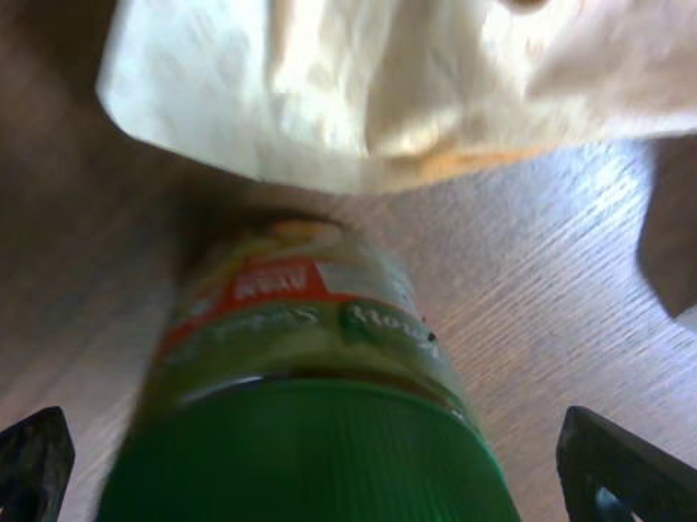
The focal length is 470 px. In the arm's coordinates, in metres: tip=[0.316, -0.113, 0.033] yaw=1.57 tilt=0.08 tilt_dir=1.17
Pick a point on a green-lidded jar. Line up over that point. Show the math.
Green-lidded jar: pixel (304, 422)
Spot straight below the gripper: (307, 314)
Gap right in the image ≈ -0.003 m
Gap up in the image ≈ 0.029 m (as if seen from straight overhead; perspective puts the point's pixel below the landing spot)
Image right, in the arm's axes = (cos(yaw), sin(yaw)) = (cos(1.57), sin(1.57)) = (0.001, 1.000)
Image up, in the arm's axes = (-sin(yaw), cos(yaw)) = (-1.000, 0.001)
Move = gap right × image right + gap up × image up = -0.003 × (0.001, 1.000) + 0.029 × (-1.000, 0.001) = (-0.029, -0.003) m
Target = tip + move = (0.316, -0.113) + (-0.029, -0.003) = (0.287, -0.116) m
Distance to move = √((-0.029)² + (-0.003)²) = 0.029 m
Already lined up (within 0.02 m)? 0.029 ≥ 0.02, so no
